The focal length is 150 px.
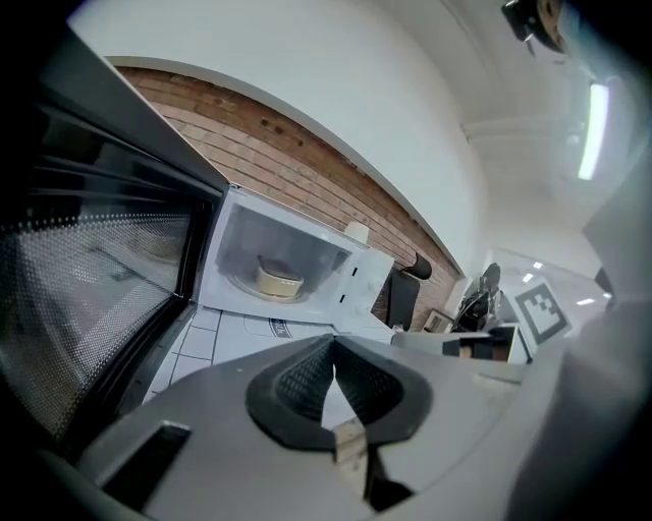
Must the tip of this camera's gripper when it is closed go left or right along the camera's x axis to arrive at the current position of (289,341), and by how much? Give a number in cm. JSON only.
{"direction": "left", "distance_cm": 9.0}

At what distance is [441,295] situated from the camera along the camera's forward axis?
195.9cm

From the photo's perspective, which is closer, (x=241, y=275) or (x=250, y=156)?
(x=241, y=275)

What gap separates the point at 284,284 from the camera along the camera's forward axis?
36.1cm

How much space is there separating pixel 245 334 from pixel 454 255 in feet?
6.87

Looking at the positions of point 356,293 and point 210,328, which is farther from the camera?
point 356,293

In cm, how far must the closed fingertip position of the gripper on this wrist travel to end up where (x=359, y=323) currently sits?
34.7

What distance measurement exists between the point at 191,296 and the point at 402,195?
1.05 m

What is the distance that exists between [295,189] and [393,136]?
0.65 meters

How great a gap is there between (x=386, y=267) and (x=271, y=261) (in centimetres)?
32.4

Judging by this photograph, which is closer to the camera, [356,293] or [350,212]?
[356,293]

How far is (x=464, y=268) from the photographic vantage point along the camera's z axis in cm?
185.5

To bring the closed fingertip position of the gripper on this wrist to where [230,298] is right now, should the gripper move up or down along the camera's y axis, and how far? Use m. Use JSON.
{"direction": "down", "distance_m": 0.024}

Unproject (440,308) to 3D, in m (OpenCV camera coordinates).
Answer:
(1.835, 0.796, 2.120)

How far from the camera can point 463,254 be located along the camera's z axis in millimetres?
1671

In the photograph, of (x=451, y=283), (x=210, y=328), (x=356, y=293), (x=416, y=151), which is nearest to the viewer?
(x=210, y=328)

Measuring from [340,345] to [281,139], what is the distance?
0.82 metres

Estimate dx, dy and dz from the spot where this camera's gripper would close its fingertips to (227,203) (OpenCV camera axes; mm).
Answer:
(-180, -152, 118)

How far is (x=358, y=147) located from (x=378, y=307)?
3.440ft

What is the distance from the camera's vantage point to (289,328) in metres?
0.35

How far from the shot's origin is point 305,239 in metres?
0.59

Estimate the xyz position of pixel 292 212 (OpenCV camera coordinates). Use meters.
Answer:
(-0.067, -0.092, 0.282)

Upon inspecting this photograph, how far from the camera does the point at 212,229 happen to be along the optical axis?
21.0 cm

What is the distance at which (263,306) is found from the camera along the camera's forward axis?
0.31m

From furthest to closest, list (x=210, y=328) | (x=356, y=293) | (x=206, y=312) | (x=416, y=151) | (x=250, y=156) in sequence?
1. (x=416, y=151)
2. (x=250, y=156)
3. (x=356, y=293)
4. (x=206, y=312)
5. (x=210, y=328)

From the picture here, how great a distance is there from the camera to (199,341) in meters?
0.19

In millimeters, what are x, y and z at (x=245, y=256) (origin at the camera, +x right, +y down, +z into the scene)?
(-294, -11, 507)
